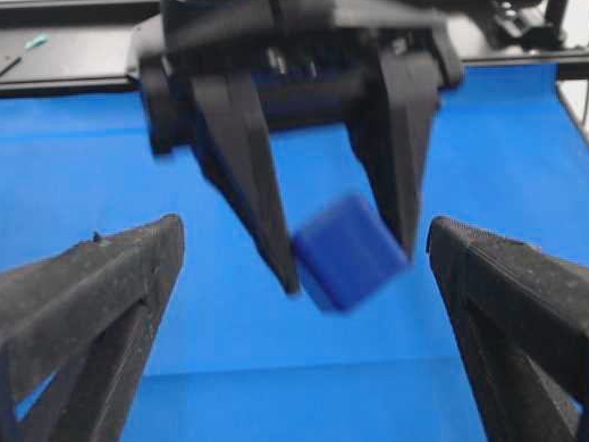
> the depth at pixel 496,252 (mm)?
Looks like 129 millimetres.
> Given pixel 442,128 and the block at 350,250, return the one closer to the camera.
The block at 350,250 is nearer.
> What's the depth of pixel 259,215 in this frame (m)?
Its depth is about 0.223 metres.
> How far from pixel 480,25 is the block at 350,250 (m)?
Approximately 0.647 metres.
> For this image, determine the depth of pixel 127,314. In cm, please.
Somewhere near 14.3 centimetres.
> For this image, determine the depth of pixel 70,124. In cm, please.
Roughly 66.2 centimetres from the viewpoint.
